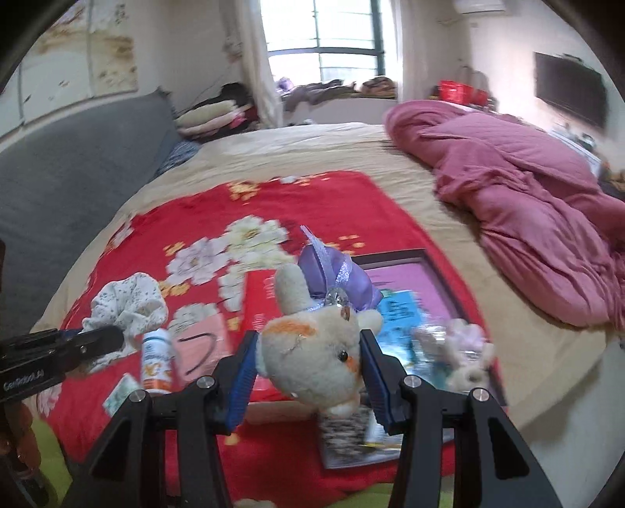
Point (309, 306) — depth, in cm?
About 12 cm
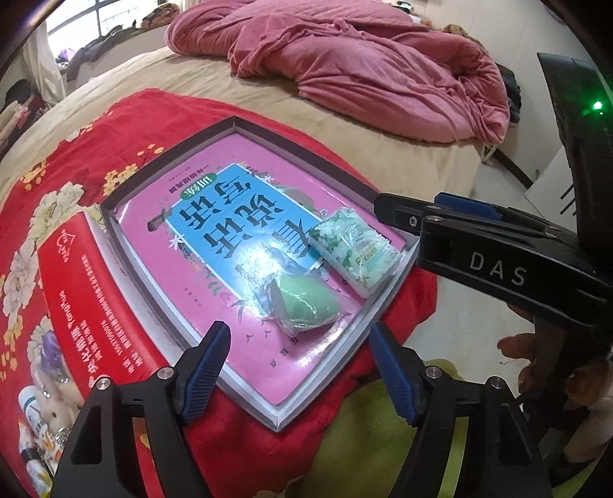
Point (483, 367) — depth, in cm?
About 66 cm
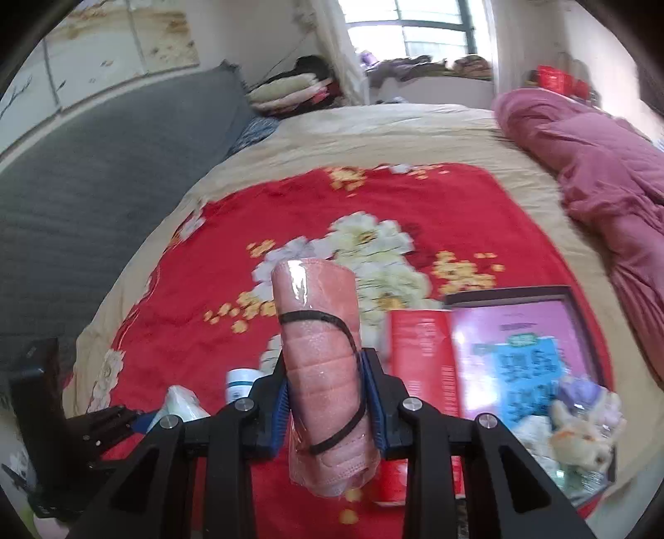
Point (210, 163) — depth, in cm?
About 103 cm
